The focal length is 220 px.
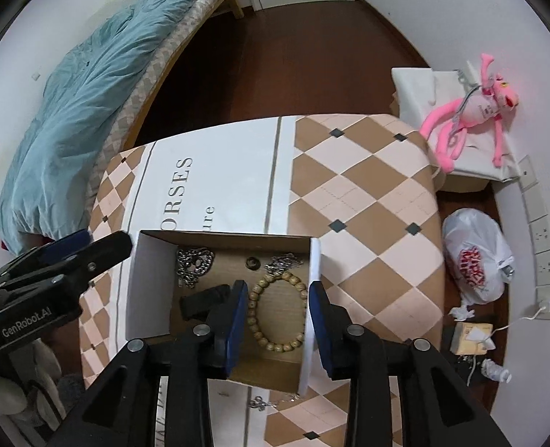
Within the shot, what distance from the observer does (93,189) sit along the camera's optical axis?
393 mm

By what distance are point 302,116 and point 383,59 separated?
1086 millimetres

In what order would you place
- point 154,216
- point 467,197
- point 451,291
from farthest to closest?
point 467,197, point 451,291, point 154,216

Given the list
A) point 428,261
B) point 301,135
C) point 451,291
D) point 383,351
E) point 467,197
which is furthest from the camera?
point 467,197

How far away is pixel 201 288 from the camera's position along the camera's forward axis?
0.243 meters

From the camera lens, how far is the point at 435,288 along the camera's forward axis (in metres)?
0.182

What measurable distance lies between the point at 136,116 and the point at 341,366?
27.21 inches

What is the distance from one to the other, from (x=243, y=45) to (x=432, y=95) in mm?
1237

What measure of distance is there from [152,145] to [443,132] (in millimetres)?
702

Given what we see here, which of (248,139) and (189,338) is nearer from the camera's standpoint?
(189,338)

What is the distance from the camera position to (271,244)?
0.638 feet

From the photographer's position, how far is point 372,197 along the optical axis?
0.227m

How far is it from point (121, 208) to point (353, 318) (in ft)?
1.247

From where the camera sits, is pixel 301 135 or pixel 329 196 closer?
pixel 329 196

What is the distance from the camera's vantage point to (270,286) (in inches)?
8.86

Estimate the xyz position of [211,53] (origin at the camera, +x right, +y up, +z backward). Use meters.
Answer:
(-0.448, 1.196, -1.201)

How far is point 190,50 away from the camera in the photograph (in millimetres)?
1311

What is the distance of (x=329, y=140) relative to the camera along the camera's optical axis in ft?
0.853

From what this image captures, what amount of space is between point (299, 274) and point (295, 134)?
0.574 ft

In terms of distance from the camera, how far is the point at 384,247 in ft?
0.689

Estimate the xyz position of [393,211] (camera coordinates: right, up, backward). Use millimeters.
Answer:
(126, 14, -217)

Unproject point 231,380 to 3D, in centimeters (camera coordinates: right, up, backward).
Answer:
(-3.4, -12.1, -14.1)

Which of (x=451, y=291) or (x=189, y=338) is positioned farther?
(x=451, y=291)
